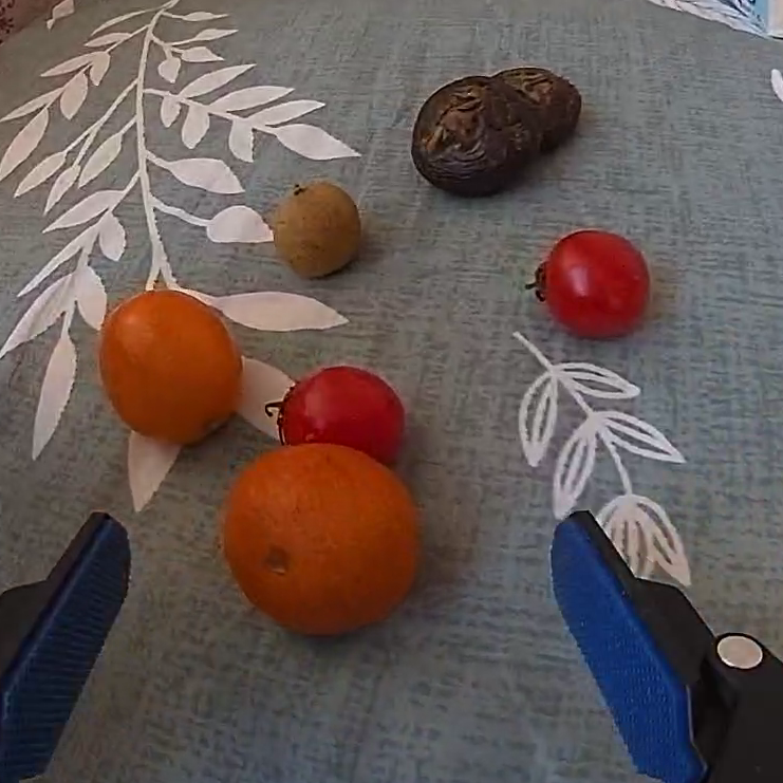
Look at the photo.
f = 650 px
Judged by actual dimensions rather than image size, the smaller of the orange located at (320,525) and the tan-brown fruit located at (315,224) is the tan-brown fruit.
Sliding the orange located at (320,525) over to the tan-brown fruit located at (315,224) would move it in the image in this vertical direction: up.
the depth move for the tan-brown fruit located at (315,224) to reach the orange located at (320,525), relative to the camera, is closer
